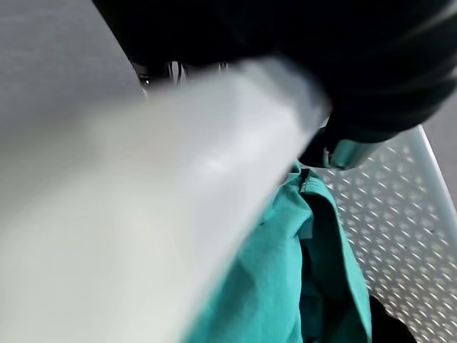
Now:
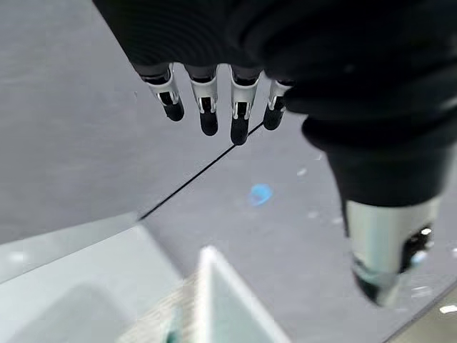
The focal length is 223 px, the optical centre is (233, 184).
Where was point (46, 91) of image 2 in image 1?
[82, 29]
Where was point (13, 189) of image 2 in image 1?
[53, 123]
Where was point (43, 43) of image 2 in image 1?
out of view
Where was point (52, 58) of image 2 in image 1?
out of view
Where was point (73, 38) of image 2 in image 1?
out of view
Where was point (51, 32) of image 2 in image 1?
out of view
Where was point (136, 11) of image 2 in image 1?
on the gripper
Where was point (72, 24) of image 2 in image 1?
out of view
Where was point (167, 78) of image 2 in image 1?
on the gripper
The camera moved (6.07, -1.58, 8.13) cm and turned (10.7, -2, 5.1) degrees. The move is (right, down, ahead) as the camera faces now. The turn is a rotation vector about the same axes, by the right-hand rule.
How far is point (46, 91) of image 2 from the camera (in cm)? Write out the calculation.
Match in image 1: (82, 29)
Lens distortion: small
Corrected for the turn = (82, 29) rotated by (-10.7, 2, -5.1) degrees = (97, 98)
Shift in x = 97 − 46 = 51 px
Pixels from centre = 97 − 233 = -136 px
Depth = (focal length × move right − pixels from centre × move ahead) ÷ shift = (223 × 6.07 − (-136) × 8.13) ÷ 51 = (1353.61 − (-1105.68)) ÷ 51 = 2459.29 ÷ 51 = 48.2 cm
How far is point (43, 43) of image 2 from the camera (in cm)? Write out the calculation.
Match in image 1: out of view, so can't triangulate
Depth by eye ≈ 48.7 cm
